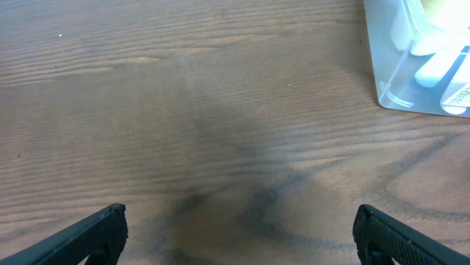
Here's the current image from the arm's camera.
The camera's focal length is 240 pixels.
the container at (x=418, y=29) L/R of the jaws:
right
TCP to the container along tool axis (inches):
4.4
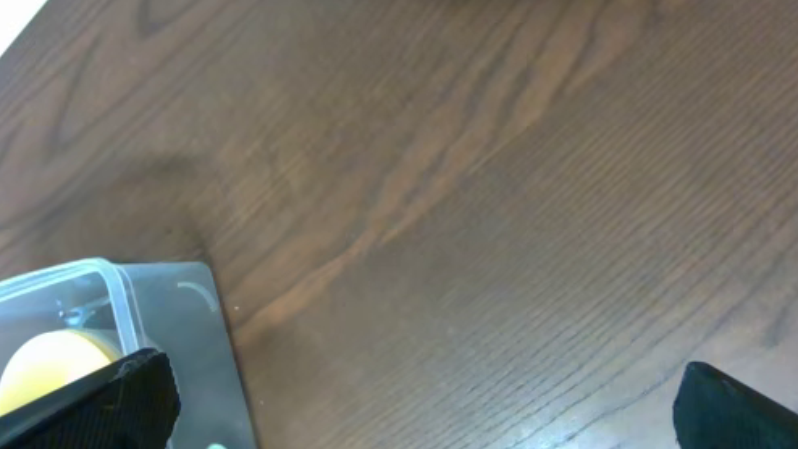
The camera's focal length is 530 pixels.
the container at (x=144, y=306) L/R of the jaws:
left
TCP to the container along tool axis (inches):
7.2
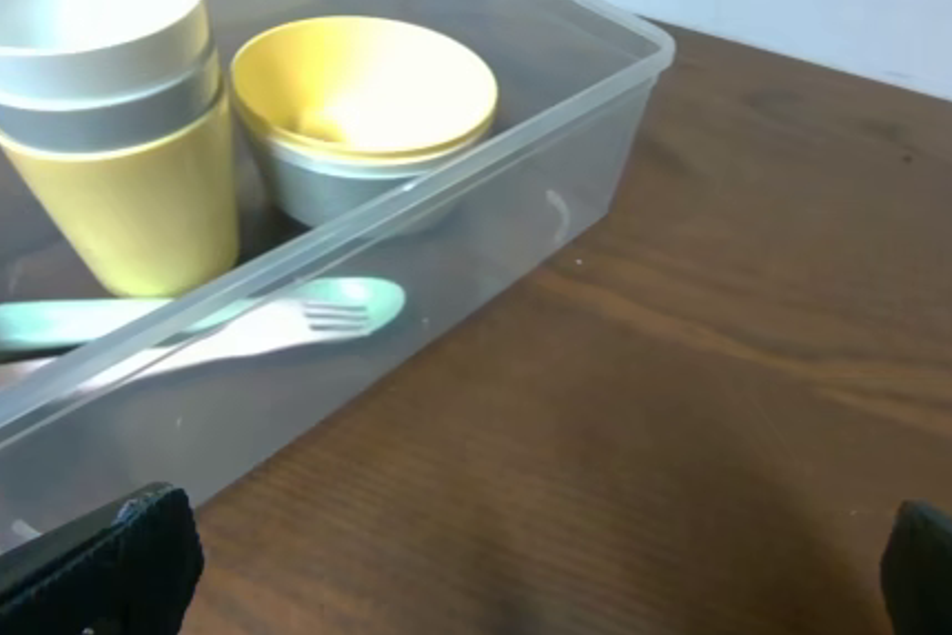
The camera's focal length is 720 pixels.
the pale round cup at (x=72, y=23) L/R of the jaws:
left
TCP to the pale round cup at (x=72, y=23) along tool axis (inches):
6.8
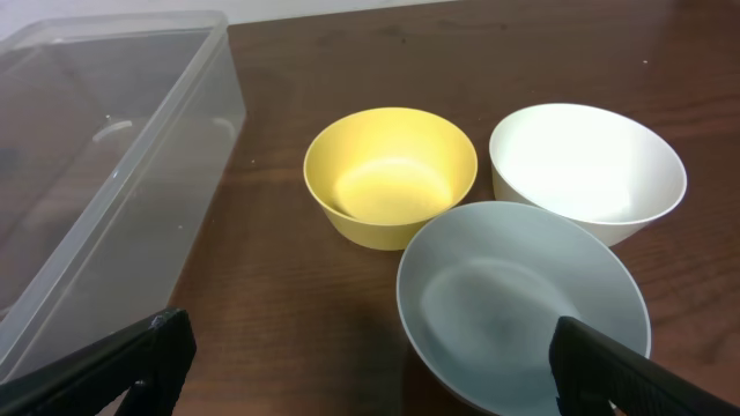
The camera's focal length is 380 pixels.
the container at (x=504, y=269) L/R of the jaws:
right
TCP to the container at (x=504, y=269) along tool axis (inches):
5.3
